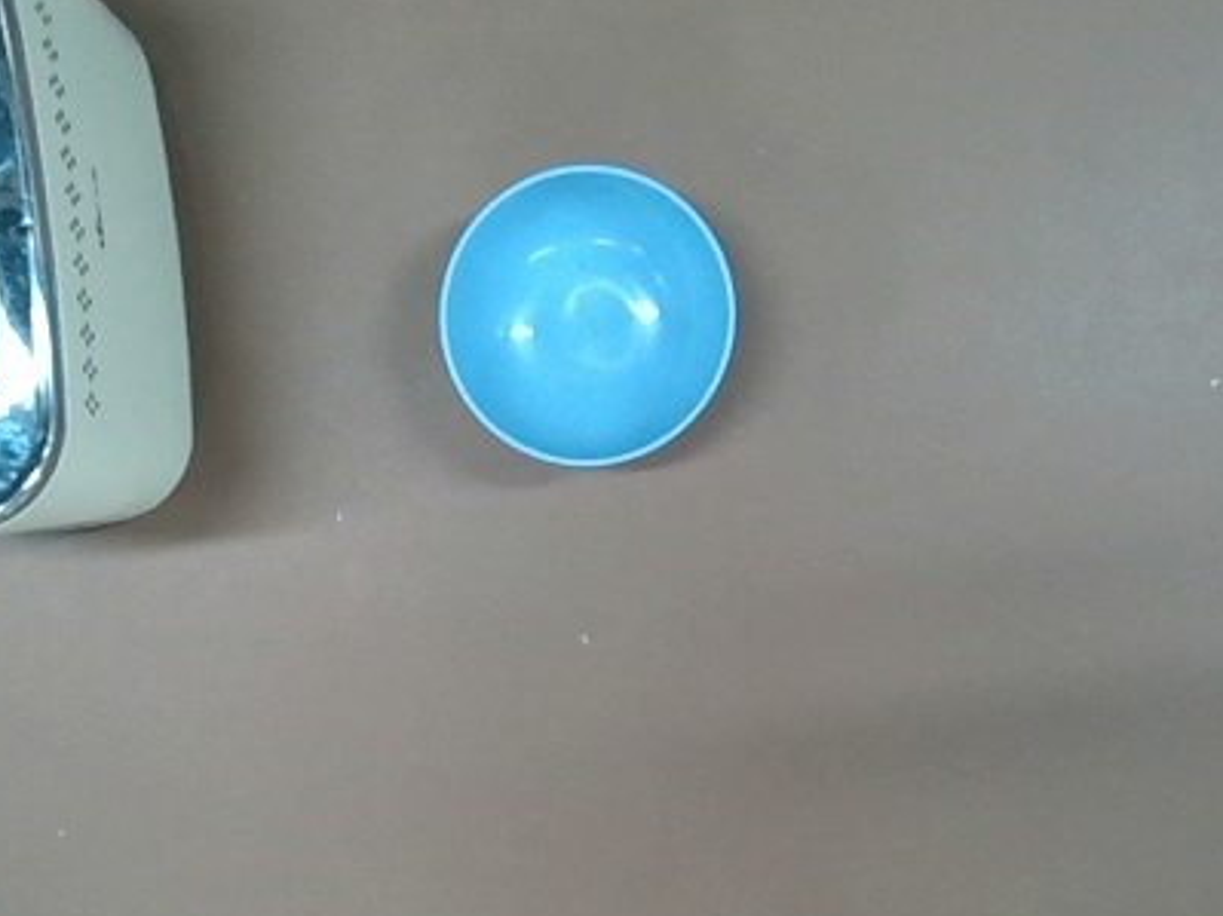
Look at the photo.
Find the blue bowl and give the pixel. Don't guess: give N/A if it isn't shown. column 590, row 314
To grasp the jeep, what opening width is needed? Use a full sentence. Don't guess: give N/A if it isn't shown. N/A
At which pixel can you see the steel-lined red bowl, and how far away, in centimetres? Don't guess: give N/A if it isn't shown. N/A
